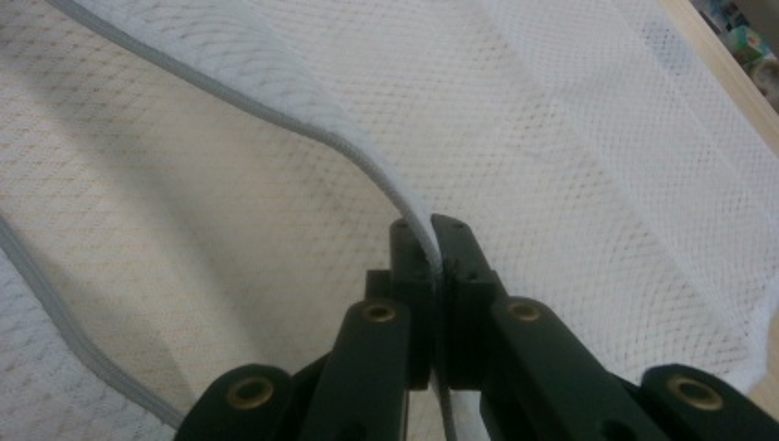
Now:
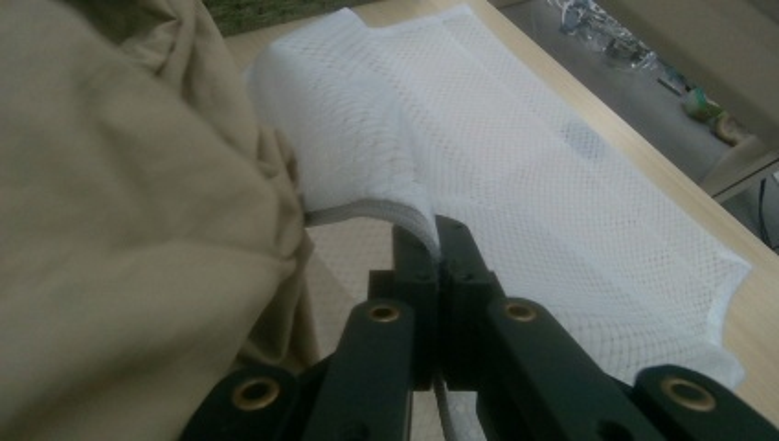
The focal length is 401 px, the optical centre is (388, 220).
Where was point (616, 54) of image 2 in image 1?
out of view
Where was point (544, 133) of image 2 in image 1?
[623, 30]
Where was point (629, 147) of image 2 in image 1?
[715, 62]
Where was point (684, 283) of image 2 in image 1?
[763, 230]
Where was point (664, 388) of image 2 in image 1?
on the gripper
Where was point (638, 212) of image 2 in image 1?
[721, 140]
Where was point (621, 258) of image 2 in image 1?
[699, 193]
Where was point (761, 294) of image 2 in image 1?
out of view
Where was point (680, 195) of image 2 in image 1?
[764, 127]
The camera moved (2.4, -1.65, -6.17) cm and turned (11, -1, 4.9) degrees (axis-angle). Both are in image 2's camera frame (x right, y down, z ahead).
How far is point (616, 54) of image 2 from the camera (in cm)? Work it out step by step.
Same point in image 1: out of view, so can't triangulate
Depth by eye ≈ 224.8 cm
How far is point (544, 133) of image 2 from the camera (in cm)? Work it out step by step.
Same point in image 1: (623, 30)
Lens distortion: small
Without the rotation = (623, 30) rotated by (-11, 1, -4.9) degrees = (602, 98)
Disparity in x = 602 - 544 = 58 px
Pixels from centre = 602 - 388 = 214 px
Depth = (focal length · move right - pixels from centre · move ahead) / disparity = (401 · 2.4 - 214 · (-6.17)) / 58 = (962.4 - (-1320.38)) / 58 = 2282.78 / 58 = 39.4 cm
